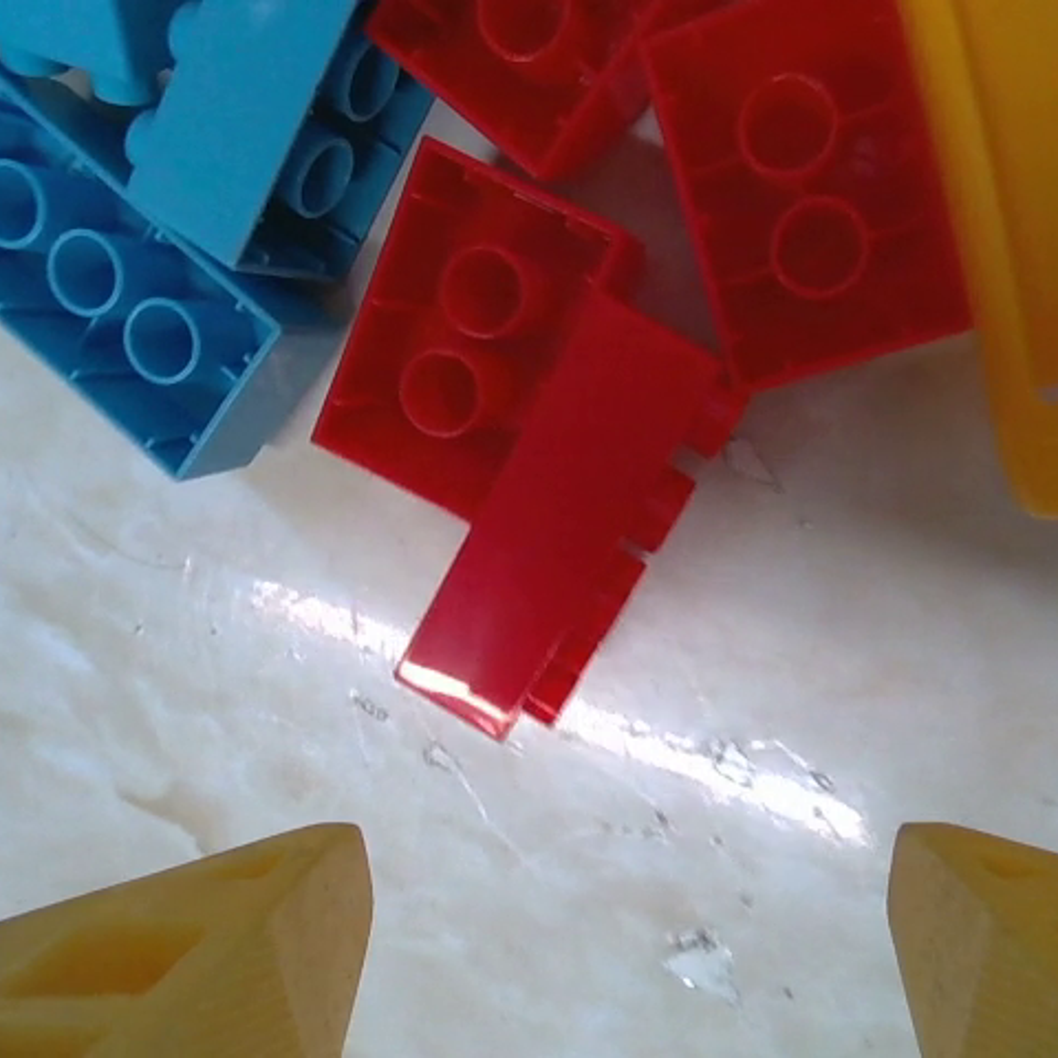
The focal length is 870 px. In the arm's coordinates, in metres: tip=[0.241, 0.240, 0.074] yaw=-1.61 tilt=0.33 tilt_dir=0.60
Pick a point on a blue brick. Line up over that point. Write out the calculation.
Blue brick: at (95, 276)
Where the gripper would land: (696, 674)
Error right in the picture ~ -0.094 m
Error up in the picture ~ 0.067 m
Picture right, in the arm's axes = (cos(yaw), sin(yaw)) = (cos(-1.61), sin(-1.61)) = (-0.039, -0.999)
Picture up, in the arm's axes = (-sin(yaw), cos(yaw)) = (0.999, -0.039)
Move = error right * picture right + error up * picture up = -0.094 * (-0.039, -0.999) + 0.067 * (0.999, -0.039) = (0.071, 0.091) m
Target = tip + move = (0.241, 0.240) + (0.071, 0.091) = (0.312, 0.331) m
Length of the move = sqrt(0.071**2 + 0.091**2) = 0.115 m
Lined up before the move (within 0.02 m)? 0.115 >= 0.02, so no
